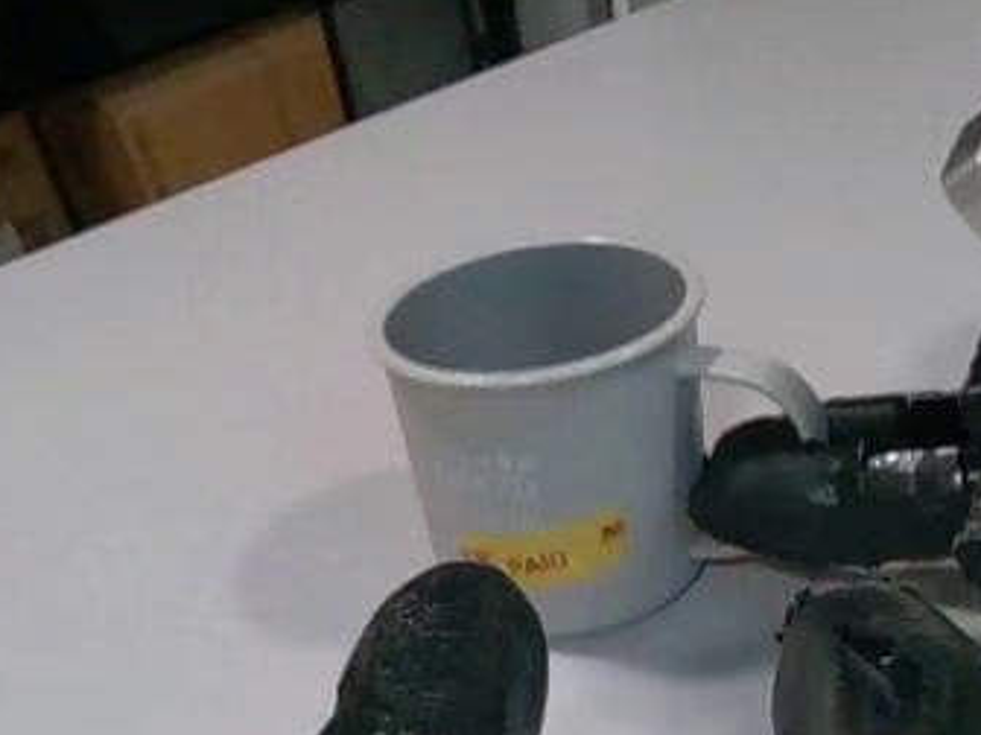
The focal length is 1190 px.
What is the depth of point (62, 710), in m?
0.33
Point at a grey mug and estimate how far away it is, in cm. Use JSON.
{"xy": [541, 430], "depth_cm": 28.1}
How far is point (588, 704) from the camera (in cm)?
30.2
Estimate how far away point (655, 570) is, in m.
0.32
